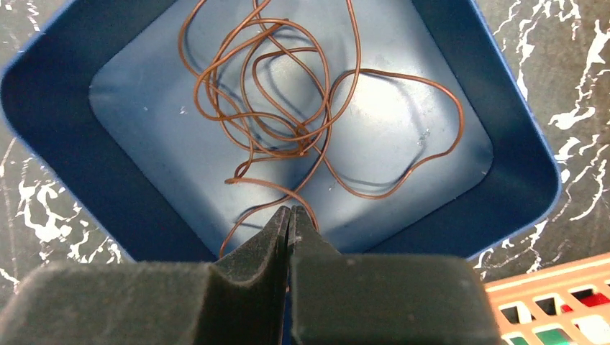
Depth-wise, which is further back, the spot at (231, 226) or the spot at (124, 251)?
A) the spot at (231, 226)
B) the spot at (124, 251)
Answer: A
Assess if the spot at (509, 160) is at a larger distance from the camera than the spot at (192, 244).
A) No
B) Yes
Answer: A
distance from camera to the spot at (65, 141)?
A) 0.153 m
B) 0.248 m
C) 0.401 m
D) 0.650 m
Answer: A
Can you tell how far the spot at (458, 159) is from the camera?
A) 0.184 m
B) 0.469 m
C) 0.294 m
Answer: A
please estimate depth for the spot at (506, 38)
A) 0.249 m
B) 0.167 m
C) 0.113 m
D) 0.369 m
Answer: B
how far between the spot at (124, 251) and the spot at (231, 226)
A) 0.111 m
B) 0.068 m
C) 0.042 m
D) 0.182 m
Answer: B
